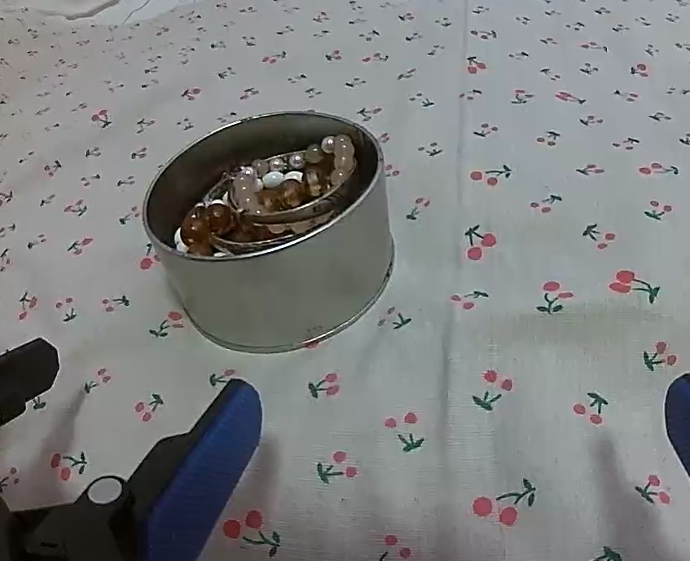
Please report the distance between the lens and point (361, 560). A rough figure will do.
It's about 13 cm away.

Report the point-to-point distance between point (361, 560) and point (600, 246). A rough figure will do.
Close to 14 cm.

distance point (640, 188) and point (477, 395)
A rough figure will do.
It comes to 12 cm.

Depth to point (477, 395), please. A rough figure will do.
15 cm or so.

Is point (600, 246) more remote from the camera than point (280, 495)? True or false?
True.

